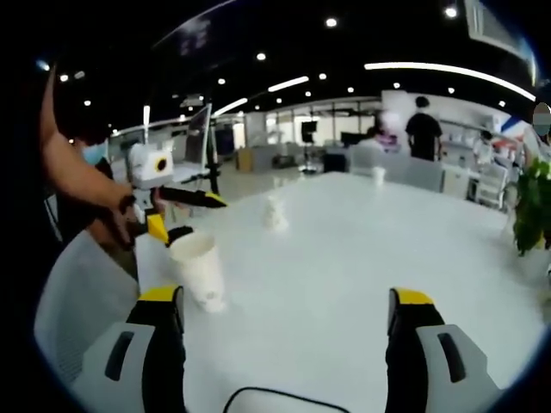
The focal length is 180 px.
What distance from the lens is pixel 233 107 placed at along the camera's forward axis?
204.74 inches

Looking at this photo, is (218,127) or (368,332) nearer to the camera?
(368,332)

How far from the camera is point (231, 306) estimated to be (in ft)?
0.820

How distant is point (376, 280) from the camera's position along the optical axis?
279 mm

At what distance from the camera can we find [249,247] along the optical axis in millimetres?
410

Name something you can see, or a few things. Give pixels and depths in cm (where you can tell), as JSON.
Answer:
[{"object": "distant cup", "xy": [379, 175], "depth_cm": 84.7}, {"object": "chair", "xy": [82, 301]}]

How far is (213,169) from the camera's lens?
756 mm

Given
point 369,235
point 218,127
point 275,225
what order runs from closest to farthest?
point 369,235, point 275,225, point 218,127

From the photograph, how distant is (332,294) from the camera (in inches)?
10.43

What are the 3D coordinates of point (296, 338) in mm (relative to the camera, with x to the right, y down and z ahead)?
(16, 168, 195)

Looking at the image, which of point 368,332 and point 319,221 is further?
point 319,221

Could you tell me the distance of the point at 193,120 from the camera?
674mm

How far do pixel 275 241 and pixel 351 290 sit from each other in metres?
0.219

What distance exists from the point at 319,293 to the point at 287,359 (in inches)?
4.93

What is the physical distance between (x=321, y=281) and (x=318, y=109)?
6103 millimetres

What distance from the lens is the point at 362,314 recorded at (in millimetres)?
218

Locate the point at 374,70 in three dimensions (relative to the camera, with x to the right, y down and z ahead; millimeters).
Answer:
(2143, -3303, 3009)

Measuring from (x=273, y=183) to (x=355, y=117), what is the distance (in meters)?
3.382
